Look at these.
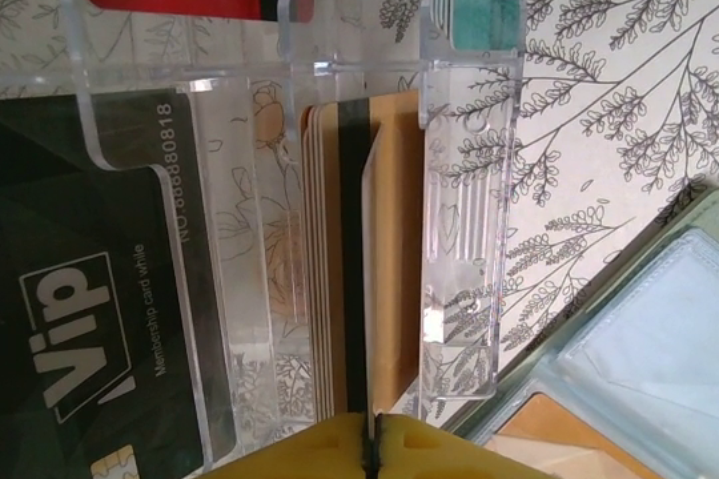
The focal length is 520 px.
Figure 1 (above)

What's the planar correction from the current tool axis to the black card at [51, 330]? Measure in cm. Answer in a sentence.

5.6 cm left and 2.0 cm up should do it.

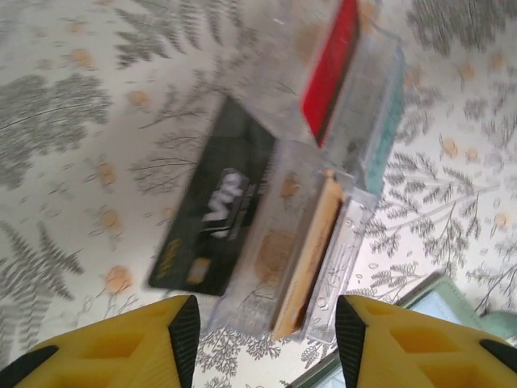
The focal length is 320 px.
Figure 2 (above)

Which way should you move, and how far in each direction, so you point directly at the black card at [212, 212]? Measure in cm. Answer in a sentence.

Move the gripper 2.4 cm left and 0.3 cm up.

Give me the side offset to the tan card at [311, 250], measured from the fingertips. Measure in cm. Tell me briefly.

Probably 2.5 cm right.

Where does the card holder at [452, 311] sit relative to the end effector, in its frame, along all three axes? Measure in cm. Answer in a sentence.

The card holder at [452, 311] is 13.5 cm right, 10.0 cm down and 9.5 cm forward.

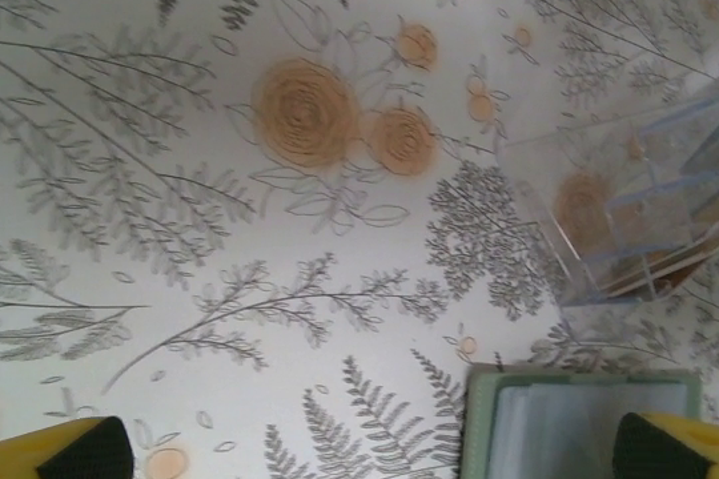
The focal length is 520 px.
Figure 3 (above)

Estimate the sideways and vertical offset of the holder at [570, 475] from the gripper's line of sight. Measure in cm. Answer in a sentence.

That's 9.4 cm right and 12.5 cm down.

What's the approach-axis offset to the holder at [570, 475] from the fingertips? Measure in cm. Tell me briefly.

Around 9.9 cm forward.

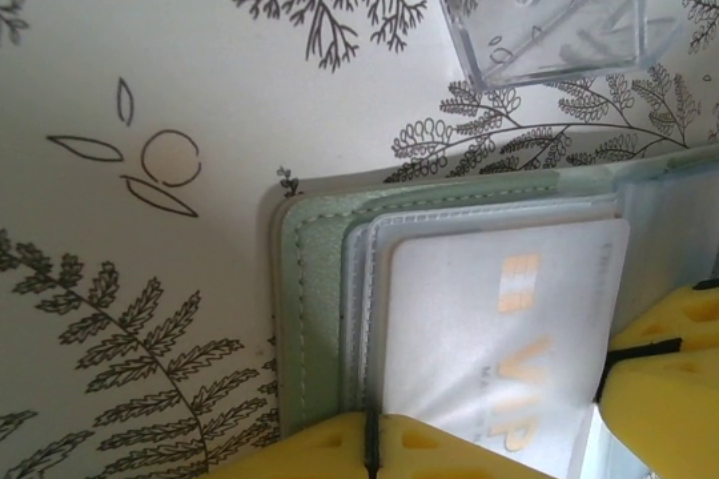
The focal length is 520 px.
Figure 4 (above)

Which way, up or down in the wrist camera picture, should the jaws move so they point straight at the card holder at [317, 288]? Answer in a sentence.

I'd say up.

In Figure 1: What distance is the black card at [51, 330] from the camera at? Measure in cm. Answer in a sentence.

I'd say 8.9 cm.

